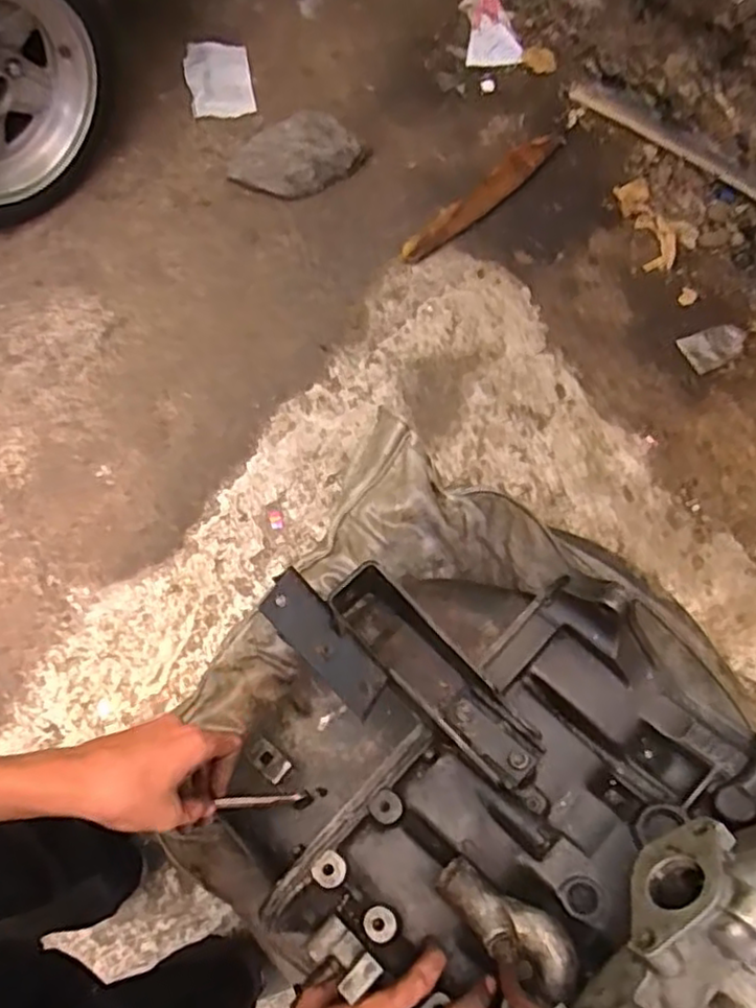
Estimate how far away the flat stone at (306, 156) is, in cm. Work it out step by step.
Opposite edges: (238, 184), (343, 125)
Real span ~ 24.0 cm
Span in pixels = sqrt((343 - 238)**2 + (184 - 125)**2) = 120 px
Focal length ~ 720 px
Distance from the camera = focal length * real span / span in pixels = 720 * 24.0 / 120 = 144.0 cm
